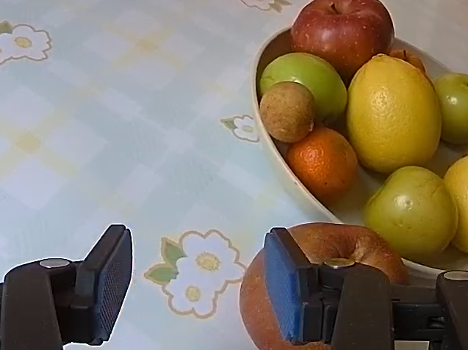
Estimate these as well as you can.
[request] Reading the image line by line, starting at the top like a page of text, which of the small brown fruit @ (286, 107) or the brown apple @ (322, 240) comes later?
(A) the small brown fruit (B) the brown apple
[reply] B
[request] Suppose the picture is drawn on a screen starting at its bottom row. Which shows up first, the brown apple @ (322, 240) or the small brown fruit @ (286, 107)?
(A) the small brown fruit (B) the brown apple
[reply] B
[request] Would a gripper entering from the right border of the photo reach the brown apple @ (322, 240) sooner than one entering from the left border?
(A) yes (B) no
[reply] A
